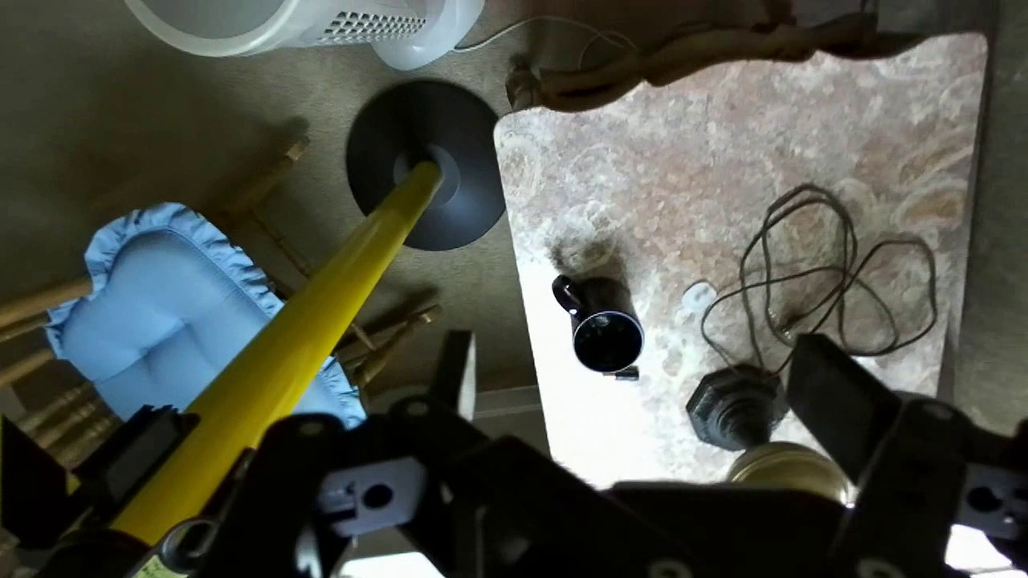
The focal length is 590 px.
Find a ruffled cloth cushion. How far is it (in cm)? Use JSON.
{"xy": [180, 306], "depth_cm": 88.5}
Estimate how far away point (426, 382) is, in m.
1.472
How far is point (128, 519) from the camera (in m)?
0.307
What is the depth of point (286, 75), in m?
1.168
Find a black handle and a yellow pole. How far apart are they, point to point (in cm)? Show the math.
Black handle: pixel (565, 290), depth ~ 68.0 cm
Yellow pole: pixel (251, 396), depth ~ 42.4 cm
Difference in the image plane ~ 25.9 cm
Depth difference = 68.0 - 42.4 = 25.6 cm
Distance = sqrt(difference in the image plane**2 + depth difference**2) = sqrt(25.9**2 + 25.6**2) = 36.4 cm
